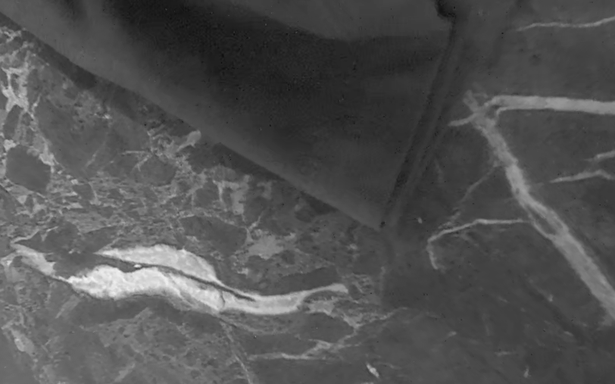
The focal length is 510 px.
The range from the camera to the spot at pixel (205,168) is 15.7 cm.
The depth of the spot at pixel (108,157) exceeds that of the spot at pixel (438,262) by 2.3 cm.
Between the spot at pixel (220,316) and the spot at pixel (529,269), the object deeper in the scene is the spot at pixel (220,316).
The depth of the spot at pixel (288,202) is 15.1 cm.
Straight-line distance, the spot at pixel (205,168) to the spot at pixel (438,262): 7.3 cm.
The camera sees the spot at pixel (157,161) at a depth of 16.1 cm.
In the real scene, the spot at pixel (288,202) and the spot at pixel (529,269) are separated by 6.5 cm, point to point.
